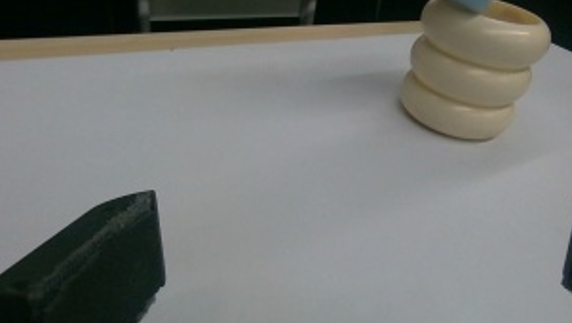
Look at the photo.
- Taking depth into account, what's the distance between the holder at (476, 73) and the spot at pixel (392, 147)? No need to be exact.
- roughly 85 mm
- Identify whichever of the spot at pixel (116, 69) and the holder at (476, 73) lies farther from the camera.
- Looks like the spot at pixel (116, 69).
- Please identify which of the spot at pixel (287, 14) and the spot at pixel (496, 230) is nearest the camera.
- Should be the spot at pixel (496, 230).
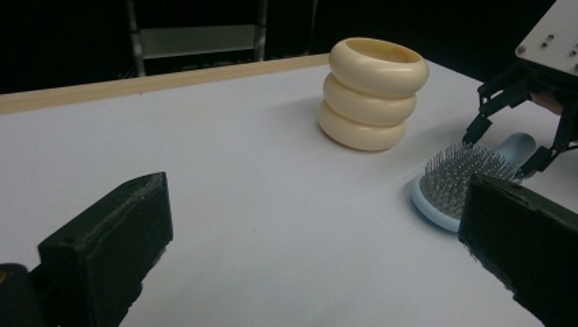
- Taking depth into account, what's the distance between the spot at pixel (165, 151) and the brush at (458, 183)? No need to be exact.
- roughly 270 mm
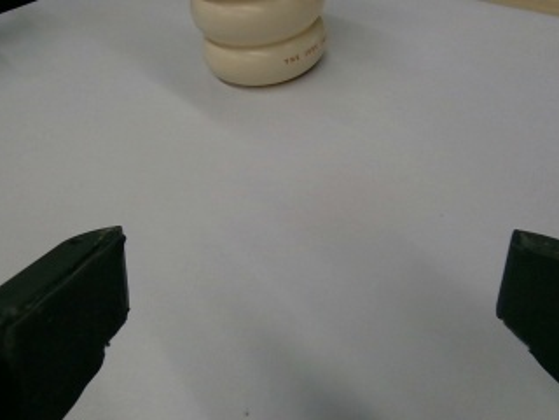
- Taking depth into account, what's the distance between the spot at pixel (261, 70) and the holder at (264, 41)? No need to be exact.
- roughly 22 mm
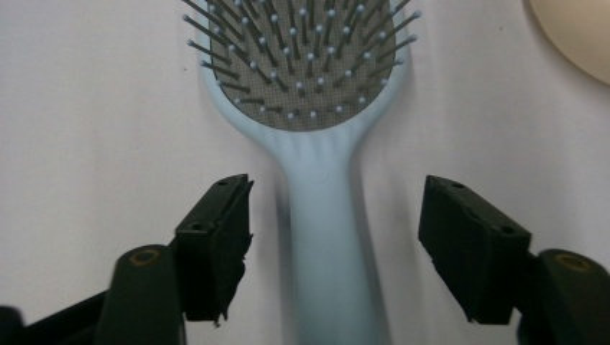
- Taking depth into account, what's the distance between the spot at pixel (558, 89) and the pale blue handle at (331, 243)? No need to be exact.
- roughly 106 mm
